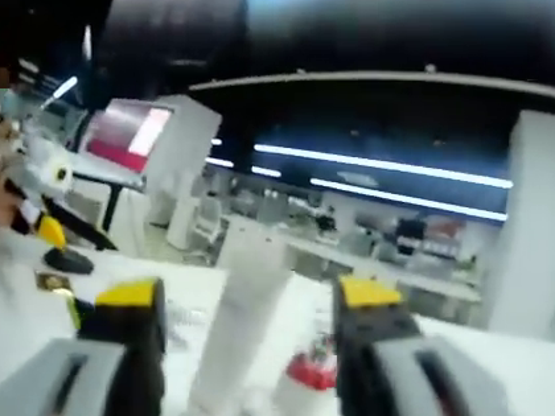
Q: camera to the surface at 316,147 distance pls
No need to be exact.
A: 508 cm
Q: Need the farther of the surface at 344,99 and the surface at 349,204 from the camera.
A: the surface at 349,204
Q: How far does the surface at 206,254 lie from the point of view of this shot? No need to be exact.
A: 365 cm
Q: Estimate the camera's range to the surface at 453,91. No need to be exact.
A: 245 cm
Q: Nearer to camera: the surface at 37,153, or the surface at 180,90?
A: the surface at 37,153
